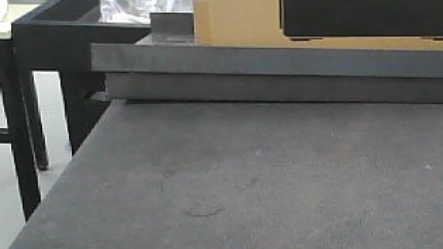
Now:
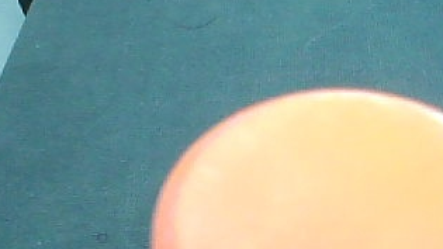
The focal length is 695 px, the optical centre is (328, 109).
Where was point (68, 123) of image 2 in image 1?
out of view
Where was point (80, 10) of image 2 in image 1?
[95, 196]
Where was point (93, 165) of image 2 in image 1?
out of view
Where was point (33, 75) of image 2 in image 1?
out of view
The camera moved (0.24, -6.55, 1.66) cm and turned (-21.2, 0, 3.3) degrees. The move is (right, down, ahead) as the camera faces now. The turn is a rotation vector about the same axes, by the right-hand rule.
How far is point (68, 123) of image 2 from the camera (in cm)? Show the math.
Same point in image 1: out of view, so can't triangulate
Depth by eye ≈ 58.5 cm
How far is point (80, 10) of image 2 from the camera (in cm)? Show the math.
Same point in image 1: (95, 196)
Lens distortion: small
With the camera's turn undone = (95, 196) rotated by (21.2, 0, -3.3) degrees = (88, -51)
Parallax in y = -51 − 10 = -61 px
Pixels from centre = -51 − 109 = -160 px
Depth = (focal length × move down − pixels from centre × move ahead) / parallax = (695 × (-6.55) − (-160) × 1.66) / (-61) = (-4552.25 − (-265.6)) / (-61) = -4286.65 / (-61) = 70.3 cm
